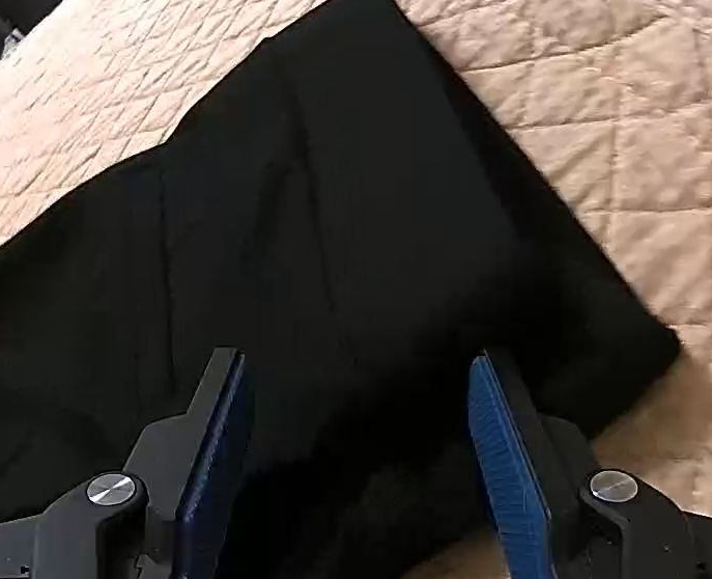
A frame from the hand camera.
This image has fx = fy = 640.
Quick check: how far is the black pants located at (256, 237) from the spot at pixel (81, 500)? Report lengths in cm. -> 12.1cm
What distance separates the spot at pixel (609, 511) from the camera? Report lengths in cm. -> 7.6cm
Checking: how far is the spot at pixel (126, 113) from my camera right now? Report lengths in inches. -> 13.1in
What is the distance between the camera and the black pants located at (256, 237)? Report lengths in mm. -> 189mm
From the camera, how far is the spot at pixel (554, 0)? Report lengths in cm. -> 18.7cm
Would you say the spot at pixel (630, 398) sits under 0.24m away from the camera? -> Yes
